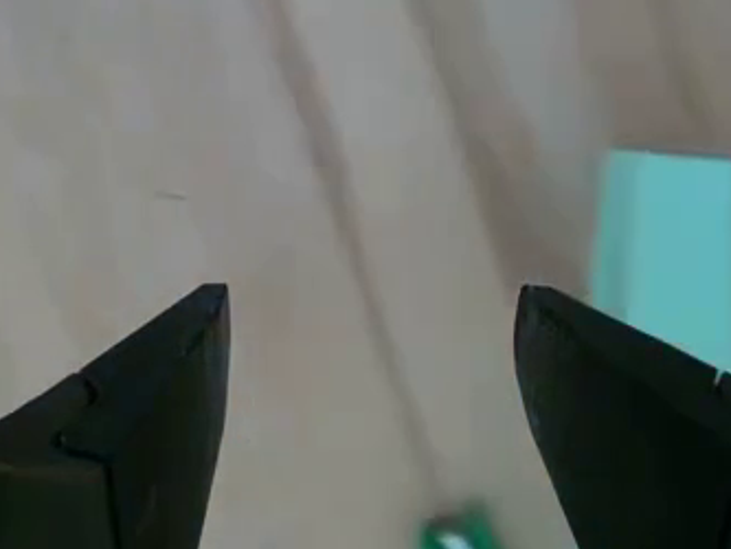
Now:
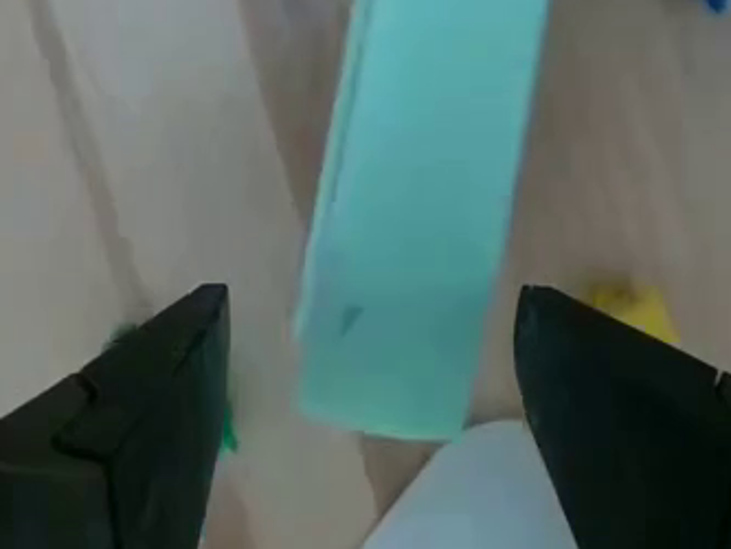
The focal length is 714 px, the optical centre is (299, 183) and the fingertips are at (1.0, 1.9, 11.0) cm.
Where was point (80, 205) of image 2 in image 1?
[397, 428]
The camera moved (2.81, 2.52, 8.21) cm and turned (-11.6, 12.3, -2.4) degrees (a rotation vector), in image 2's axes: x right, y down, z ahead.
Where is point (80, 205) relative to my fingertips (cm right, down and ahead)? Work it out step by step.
Match in image 1: (397, 428)
Lens distortion: small
Without the rotation = (397, 428) rotated by (11.6, -12.3, 2.4) degrees = (235, 274)
Disparity in x = 235 − 80 = 155 px
Pixels from centre = 235 − 299 = -64 px
Depth = (focal length × move right − pixels from centre × move ahead) ÷ disparity = (714 × 2.81 − (-64) × 8.21) ÷ 155 = (2006.34 − (-525.44)) ÷ 155 = 2531.78 ÷ 155 = 16.3 cm
Right of the camera = (x − centre x) × depth ÷ focal length = (80 − 299) × 16.3 ÷ 714 = -5.0 cm
Down from the camera = (y − centre y) × depth ÷ focal length = (205 − 183) × 16.3 ÷ 714 = 0.5 cm
Offset = (right, down, depth) − fingertips = (-5.0, 0.5, 16.3) − (1.0, 1.9, 11.0) = (-6.0, -1.4, 5.3) cm
Is that point where the fingertips would close? no
